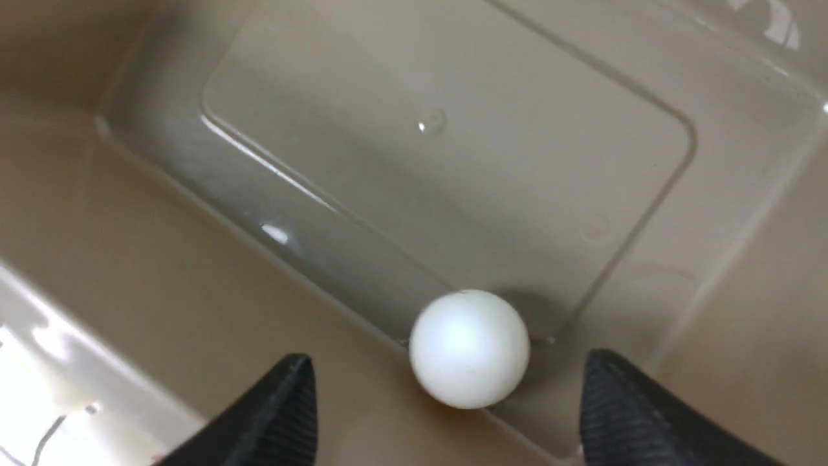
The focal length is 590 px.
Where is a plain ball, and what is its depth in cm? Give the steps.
Position in the image: (469, 335)
Edge pixels: (409, 349), (529, 349)
Span in the image = 529 − 409 = 120 px
Real span ≈ 4.1 cm
Distance = focal length × real span ÷ span in the image = 590 × 4.1 ÷ 120 = 20.2 cm
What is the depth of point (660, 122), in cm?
21.9
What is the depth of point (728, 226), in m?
0.214
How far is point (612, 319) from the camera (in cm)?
22.0
